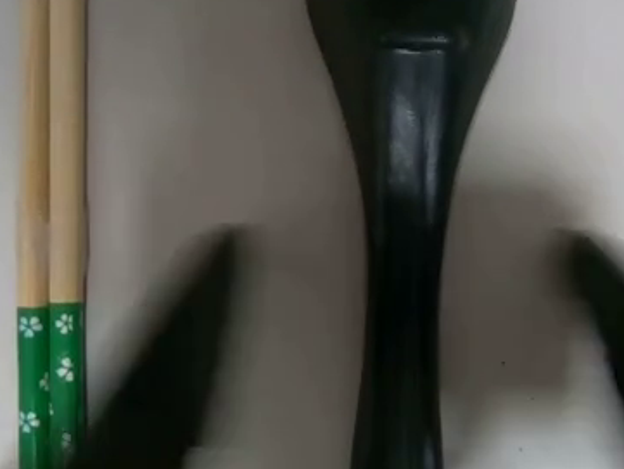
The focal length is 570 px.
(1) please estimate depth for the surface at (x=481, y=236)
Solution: 13 centimeters.
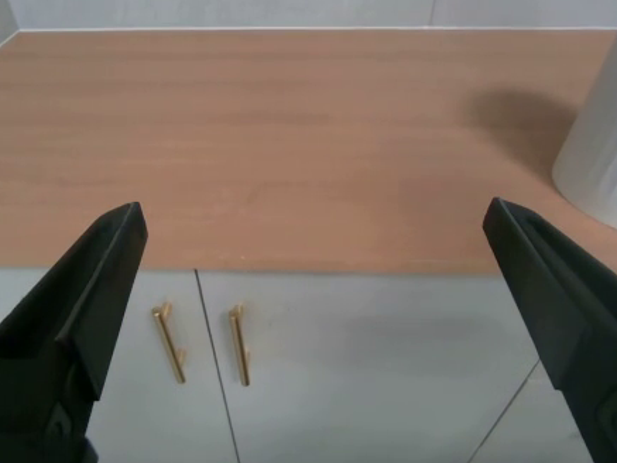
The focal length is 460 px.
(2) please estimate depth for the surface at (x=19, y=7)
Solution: 81 centimeters.
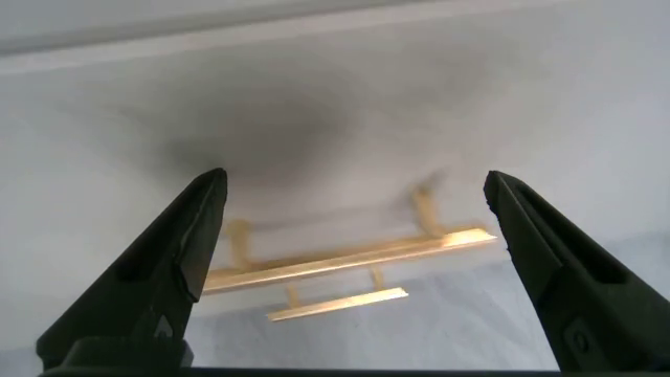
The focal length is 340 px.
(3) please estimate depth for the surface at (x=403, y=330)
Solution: 50 centimeters.
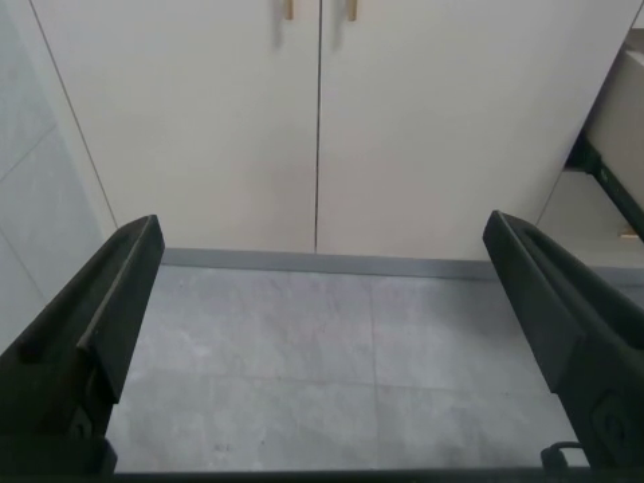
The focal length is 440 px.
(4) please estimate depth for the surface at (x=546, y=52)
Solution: 62 centimeters.
